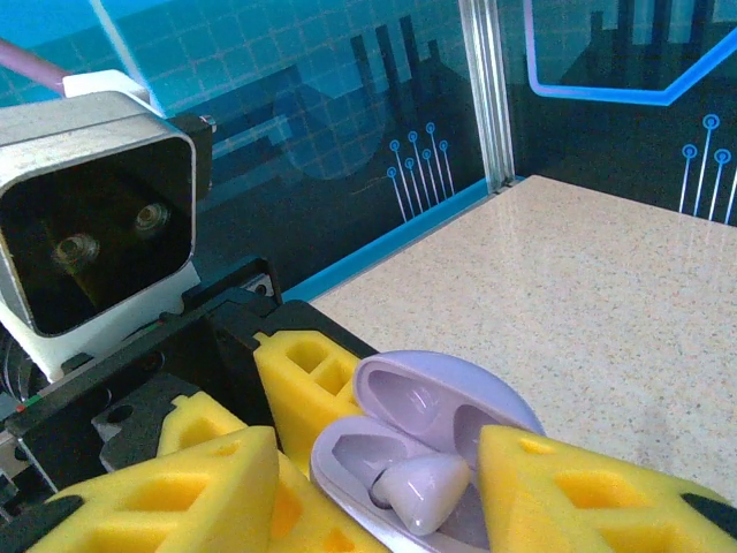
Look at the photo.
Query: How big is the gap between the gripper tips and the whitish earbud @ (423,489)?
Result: 0.014 m
